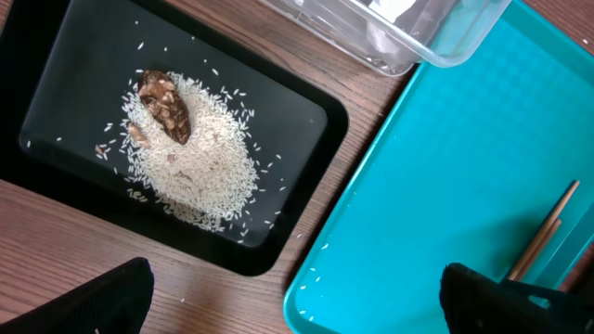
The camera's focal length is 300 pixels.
Horizontal and vertical move so the jaws point at the black tray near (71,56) in cm? No need to be exact.
Answer: Left 20 cm, then up 5 cm.
What's the distance between the gripper's fingertips and the small brown food scrap near (161,100) in cm? No need to be exact.
Answer: 22 cm.
How far forward until the jaws are level with the black tray in cm? No need to be exact.
Answer: 20 cm.
